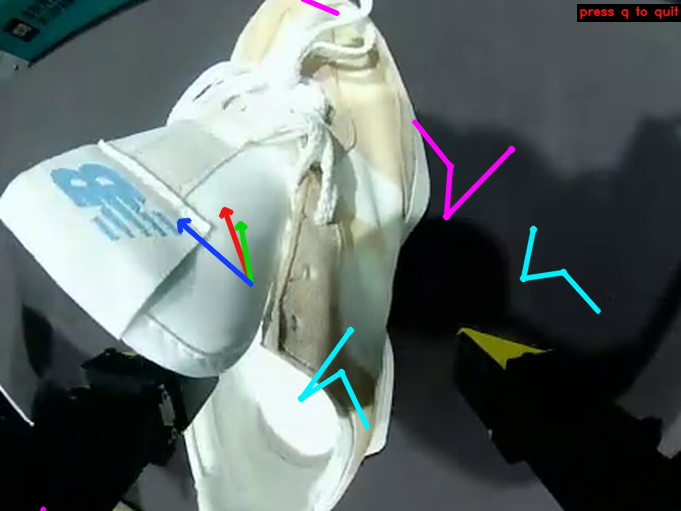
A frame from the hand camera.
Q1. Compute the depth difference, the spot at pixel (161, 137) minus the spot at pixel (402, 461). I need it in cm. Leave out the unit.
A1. -12.5

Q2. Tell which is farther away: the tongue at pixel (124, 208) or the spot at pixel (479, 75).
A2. spot at pixel (479, 75)

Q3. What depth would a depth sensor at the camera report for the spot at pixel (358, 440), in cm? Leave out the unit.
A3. 11.4

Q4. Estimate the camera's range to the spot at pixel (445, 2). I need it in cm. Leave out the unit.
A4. 17.1

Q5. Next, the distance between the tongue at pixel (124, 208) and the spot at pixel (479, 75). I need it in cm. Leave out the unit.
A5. 20.0

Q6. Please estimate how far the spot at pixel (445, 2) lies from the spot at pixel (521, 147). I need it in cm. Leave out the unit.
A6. 11.3

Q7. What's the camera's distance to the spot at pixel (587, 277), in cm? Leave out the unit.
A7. 16.2

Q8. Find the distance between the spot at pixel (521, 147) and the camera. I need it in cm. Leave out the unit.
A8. 16.9

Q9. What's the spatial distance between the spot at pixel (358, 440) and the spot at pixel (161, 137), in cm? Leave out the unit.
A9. 11.9

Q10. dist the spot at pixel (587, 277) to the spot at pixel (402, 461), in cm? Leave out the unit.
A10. 16.7

